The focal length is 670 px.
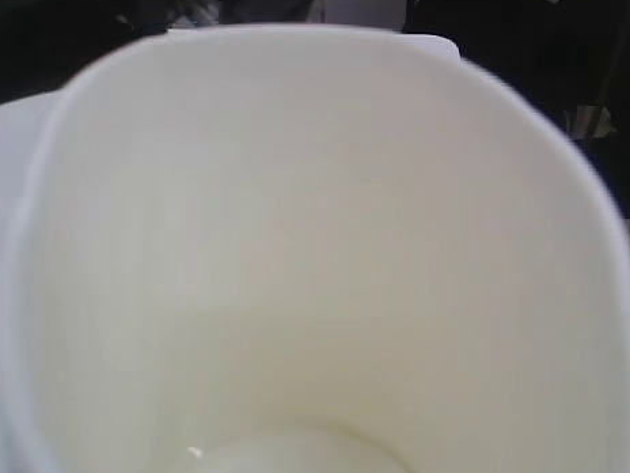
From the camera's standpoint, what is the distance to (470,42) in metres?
1.21

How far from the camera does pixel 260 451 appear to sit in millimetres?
147

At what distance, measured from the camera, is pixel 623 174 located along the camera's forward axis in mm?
1221

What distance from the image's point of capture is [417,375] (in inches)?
5.23

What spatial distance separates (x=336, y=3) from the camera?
61.58 inches

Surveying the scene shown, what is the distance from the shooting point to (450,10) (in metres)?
1.21

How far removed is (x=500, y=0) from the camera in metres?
1.14

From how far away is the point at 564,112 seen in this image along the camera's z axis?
121.4cm
